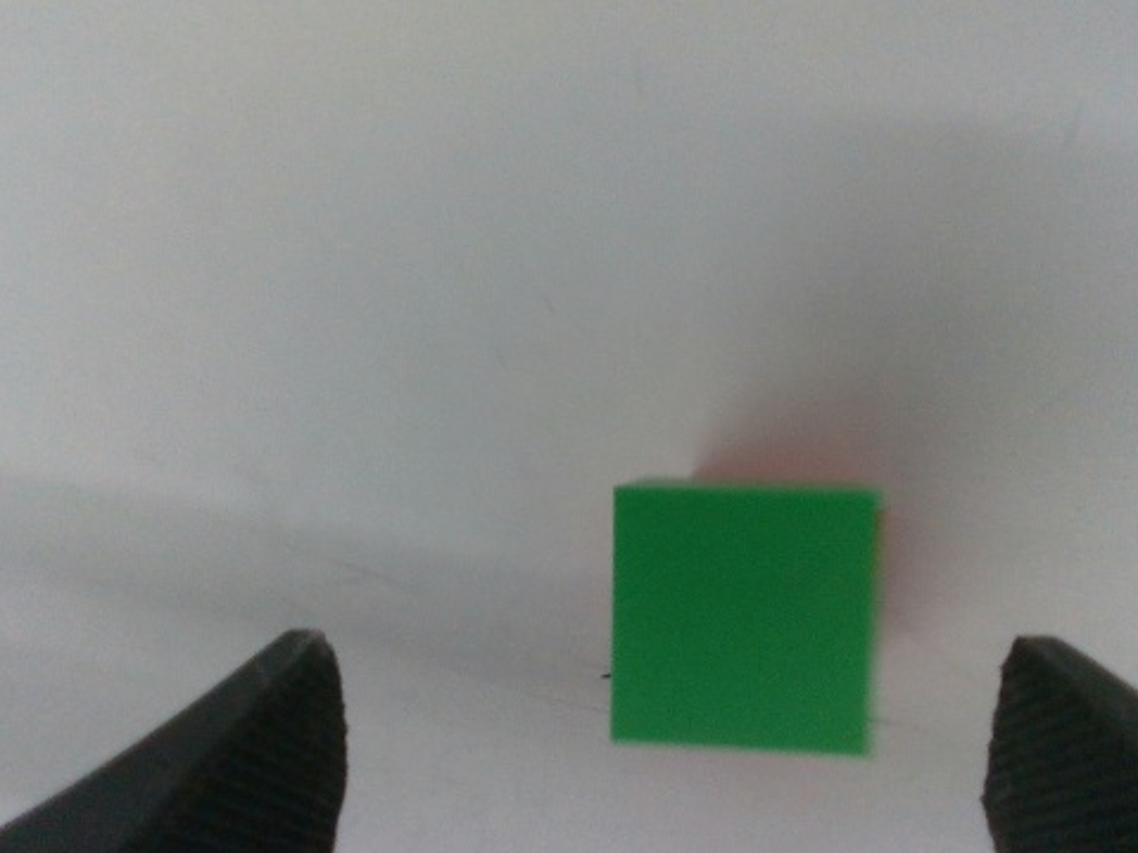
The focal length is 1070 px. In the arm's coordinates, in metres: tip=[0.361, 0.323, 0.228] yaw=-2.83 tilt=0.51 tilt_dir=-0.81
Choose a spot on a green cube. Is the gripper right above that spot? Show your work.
Green cube: pixel (744, 614)
Where the gripper would land: (759, 631)
Error right in the image ≈ -0.003 m
Error up in the image ≈ 0.003 m
Image right, in the arm's axes = (cos(yaw), sin(yaw)) = (cos(-2.83), sin(-2.83)) = (-0.952, -0.307)
Image up, in the arm's axes = (-sin(yaw), cos(yaw)) = (0.307, -0.952)
Move = error right * image right + error up * image up = -0.003 * (-0.952, -0.307) + 0.003 * (0.307, -0.952) = (0.004, -0.002) m
Goal = tip + move = (0.361, 0.323) + (0.004, -0.002) = (0.365, 0.321) m
Length of the move = sqrt(0.004^2 + (-0.002)^2) = 0.004 m
Lined up (within 0.02 m)? 0.004 < 0.02, so yes
